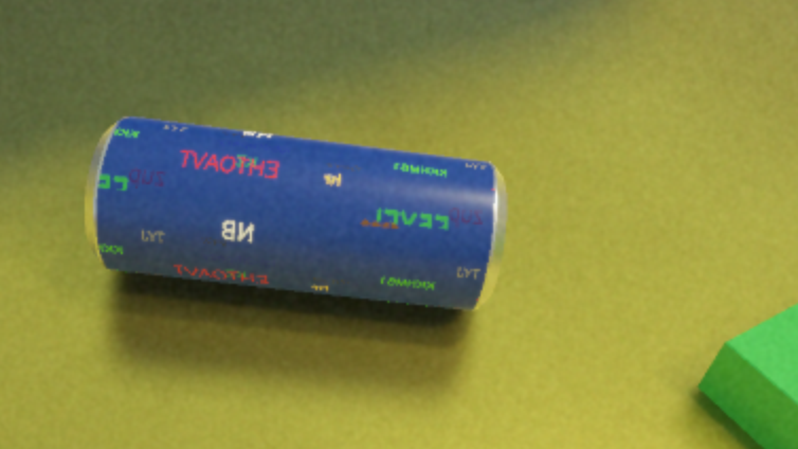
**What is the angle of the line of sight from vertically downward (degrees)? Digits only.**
51

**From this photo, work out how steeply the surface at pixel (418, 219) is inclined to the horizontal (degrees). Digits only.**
44

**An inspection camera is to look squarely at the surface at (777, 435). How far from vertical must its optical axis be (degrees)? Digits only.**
90

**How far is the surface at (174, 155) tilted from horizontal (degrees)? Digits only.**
19

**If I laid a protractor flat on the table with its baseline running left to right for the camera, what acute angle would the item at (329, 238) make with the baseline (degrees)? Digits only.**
1

